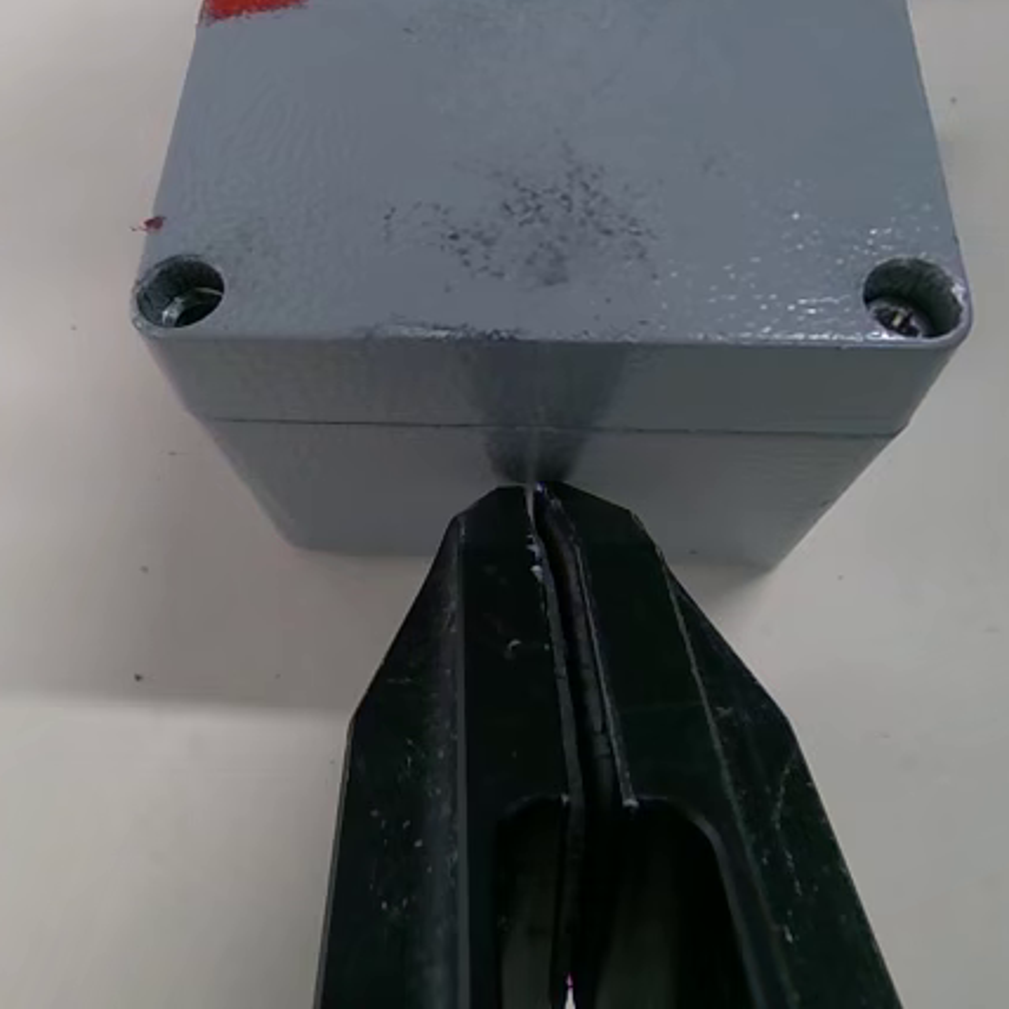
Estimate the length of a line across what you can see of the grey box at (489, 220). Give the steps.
Physical size ≈ 6.7 cm
Edges: (161, 220), (951, 220)
Size in the image = 951 - 161 = 790 px
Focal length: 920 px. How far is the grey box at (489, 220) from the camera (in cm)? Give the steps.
Depth = focal length × physical size / size in the image = 920 × 6.7 / 790 = 7.8 cm
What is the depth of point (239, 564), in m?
0.121
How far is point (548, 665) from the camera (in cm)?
6.8
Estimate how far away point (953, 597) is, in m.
0.112
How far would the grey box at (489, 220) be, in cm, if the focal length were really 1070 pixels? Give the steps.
Depth = focal length × physical size / size in the image = 1070 × 6.7 / 790 = 9.1 cm
